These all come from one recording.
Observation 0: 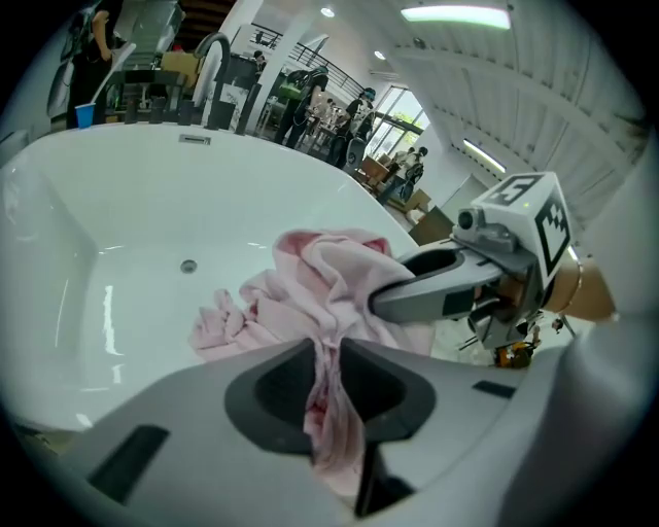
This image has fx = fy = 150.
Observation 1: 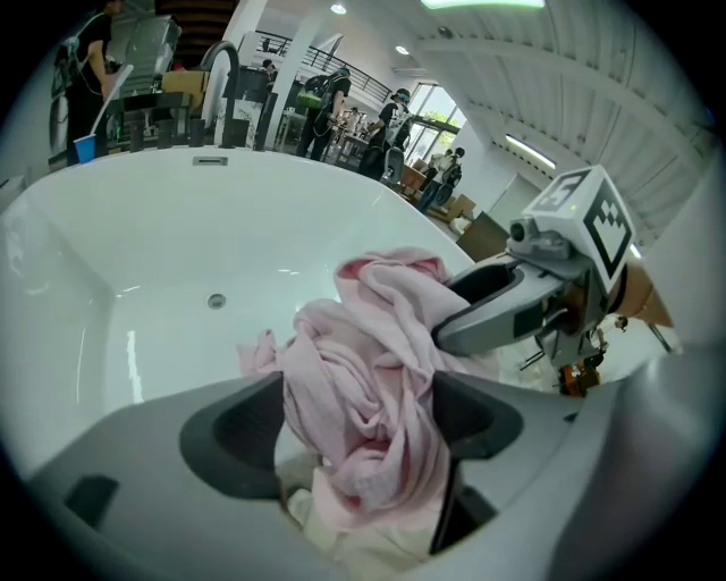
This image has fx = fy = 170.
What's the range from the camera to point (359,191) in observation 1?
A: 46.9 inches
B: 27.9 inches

B

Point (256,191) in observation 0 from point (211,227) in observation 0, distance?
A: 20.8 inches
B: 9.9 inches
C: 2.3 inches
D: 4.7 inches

B

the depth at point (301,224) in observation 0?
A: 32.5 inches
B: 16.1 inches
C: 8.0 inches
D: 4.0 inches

A

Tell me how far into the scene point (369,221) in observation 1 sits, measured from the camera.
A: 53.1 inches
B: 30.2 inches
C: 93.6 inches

B

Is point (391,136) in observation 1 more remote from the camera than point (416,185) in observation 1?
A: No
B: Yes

A

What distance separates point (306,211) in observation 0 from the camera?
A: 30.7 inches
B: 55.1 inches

A

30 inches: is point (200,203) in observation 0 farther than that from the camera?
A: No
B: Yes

A

